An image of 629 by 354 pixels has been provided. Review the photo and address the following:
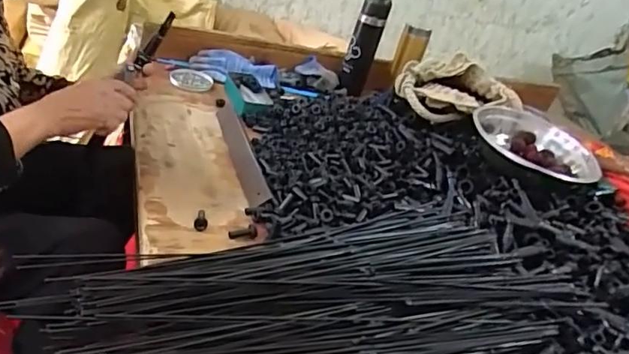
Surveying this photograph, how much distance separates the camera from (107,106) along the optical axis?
68.8cm

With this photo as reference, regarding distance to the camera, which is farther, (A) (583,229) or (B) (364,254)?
(A) (583,229)

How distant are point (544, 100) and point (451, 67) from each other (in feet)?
1.605

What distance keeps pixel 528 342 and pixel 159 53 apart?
2.926 feet

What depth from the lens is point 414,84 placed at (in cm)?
115.5

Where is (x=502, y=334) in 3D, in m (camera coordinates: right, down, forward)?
(0.200, 0.170, 0.615)

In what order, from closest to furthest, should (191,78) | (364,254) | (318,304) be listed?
1. (318,304)
2. (364,254)
3. (191,78)

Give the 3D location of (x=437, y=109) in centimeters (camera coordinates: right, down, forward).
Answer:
(24.4, -13.9, 111.9)

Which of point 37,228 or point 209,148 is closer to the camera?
point 37,228

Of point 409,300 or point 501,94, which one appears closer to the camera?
point 409,300

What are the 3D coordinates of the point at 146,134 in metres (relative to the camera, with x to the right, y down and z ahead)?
(-0.280, -0.071, 0.859)

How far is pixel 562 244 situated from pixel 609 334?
0.182m

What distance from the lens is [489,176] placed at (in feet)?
3.087

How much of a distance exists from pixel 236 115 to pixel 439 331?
1.817 feet

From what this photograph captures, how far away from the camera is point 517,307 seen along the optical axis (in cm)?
65.1

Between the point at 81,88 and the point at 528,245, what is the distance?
0.646m

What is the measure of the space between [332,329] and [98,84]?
454 millimetres

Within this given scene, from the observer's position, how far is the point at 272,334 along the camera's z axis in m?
0.541

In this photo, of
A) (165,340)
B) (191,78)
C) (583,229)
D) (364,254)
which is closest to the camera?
(165,340)

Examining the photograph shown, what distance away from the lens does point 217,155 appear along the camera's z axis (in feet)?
2.841

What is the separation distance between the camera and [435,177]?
0.945m

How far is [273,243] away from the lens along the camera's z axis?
0.680 m

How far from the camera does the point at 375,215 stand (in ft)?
2.593
